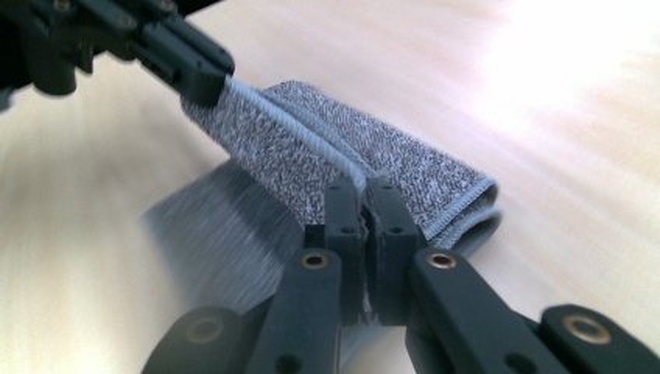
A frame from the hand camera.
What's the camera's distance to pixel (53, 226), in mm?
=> roughly 229mm
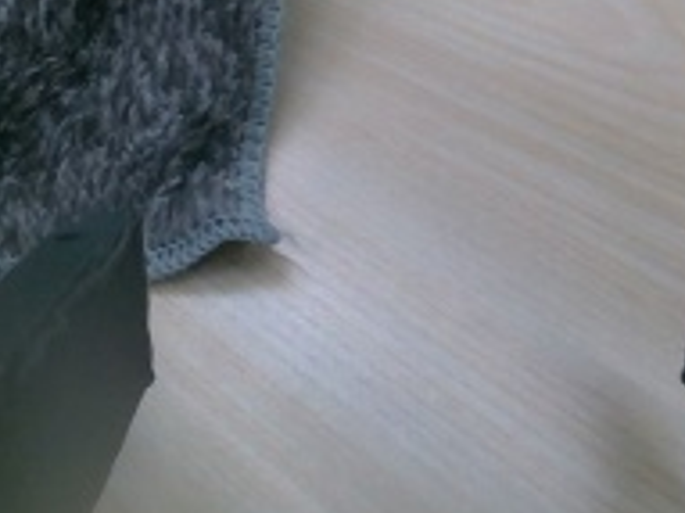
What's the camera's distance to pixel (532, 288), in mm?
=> roughly 133mm
